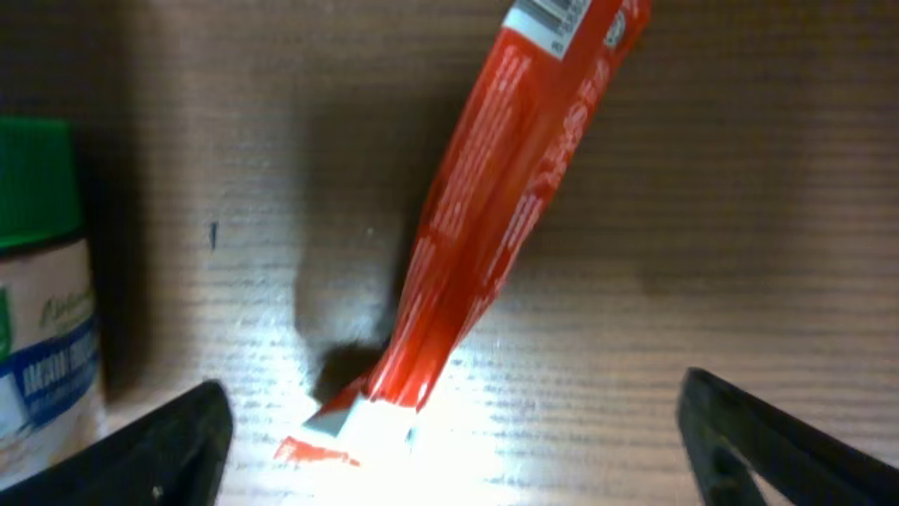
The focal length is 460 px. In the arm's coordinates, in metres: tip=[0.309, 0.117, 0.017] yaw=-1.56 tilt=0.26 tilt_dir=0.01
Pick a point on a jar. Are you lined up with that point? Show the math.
Jar: at (51, 398)
Spot straight below the gripper: (445, 364)
Error right in the picture ≈ -0.076 m
Error up in the picture ≈ 0.007 m (measured in the arm's xy plane; from this camera angle, the point appears below the landing spot)
Picture right, in the arm's axes = (cos(yaw), sin(yaw)) = (cos(-1.56), sin(-1.56)) = (0.011, -1.000)
Picture up, in the arm's axes = (-sin(yaw), cos(yaw)) = (1.000, 0.011)
Move = error right · picture right + error up · picture up = -0.076 · (0.011, -1.000) + 0.007 · (1.000, 0.011) = (0.006, 0.076) m
Goal = tip + move = (0.309, 0.117) + (0.006, 0.076) = (0.315, 0.193) m
Distance to move = √(0.006² + 0.076²) = 0.076 m
Lined up (within 0.02 m)? 0.076 ≥ 0.02, so no
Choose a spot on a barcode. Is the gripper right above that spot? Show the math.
Barcode: at (541, 23)
Spot straight below the gripper: (445, 364)
Error right in the picture ≈ 0.019 m
Error up in the picture ≈ 0.079 m
Picture right, in the arm's axes = (cos(yaw), sin(yaw)) = (cos(-1.56), sin(-1.56)) = (0.011, -1.000)
Picture up, in the arm's axes = (-sin(yaw), cos(yaw)) = (1.000, 0.011)
Move = error right · picture right + error up · picture up = 0.019 · (0.011, -1.000) + 0.079 · (1.000, 0.011) = (0.079, -0.018) m
Goal = tip + move = (0.309, 0.117) + (0.079, -0.018) = (0.388, 0.099) m
Distance to move = √(0.079² + (-0.018)²) = 0.081 m
Lined up (within 0.02 m)? 0.081 ≥ 0.02, so no
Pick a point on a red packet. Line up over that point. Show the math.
Red packet: at (566, 40)
Spot straight below the gripper: (445, 364)
Error right in the picture ≈ 0.024 m
Error up in the picture ≈ 0.076 m
Picture right, in the arm's axes = (cos(yaw), sin(yaw)) = (cos(-1.56), sin(-1.56)) = (0.011, -1.000)
Picture up, in the arm's axes = (-sin(yaw), cos(yaw)) = (1.000, 0.011)
Move = error right · picture right + error up · picture up = 0.024 · (0.011, -1.000) + 0.076 · (1.000, 0.011) = (0.076, -0.023) m
Goal = tip + move = (0.309, 0.117) + (0.076, -0.023) = (0.385, 0.094) m
Distance to move = √(0.076² + (-0.023)²) = 0.079 m
Lined up before moving (within 0.02 m)? 0.079 ≥ 0.02, so no
